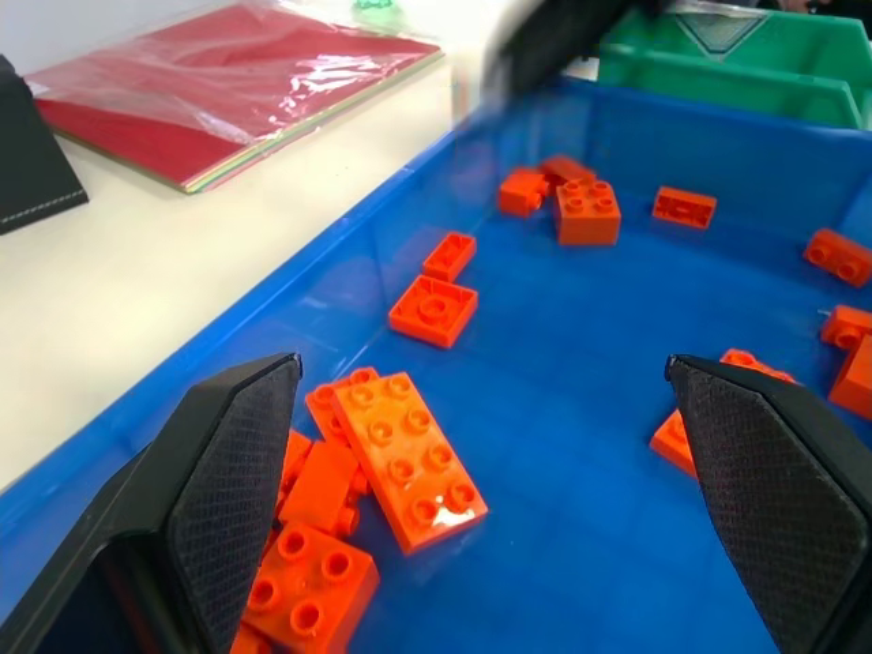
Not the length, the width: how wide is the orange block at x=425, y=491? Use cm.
About 3.0 centimetres across.

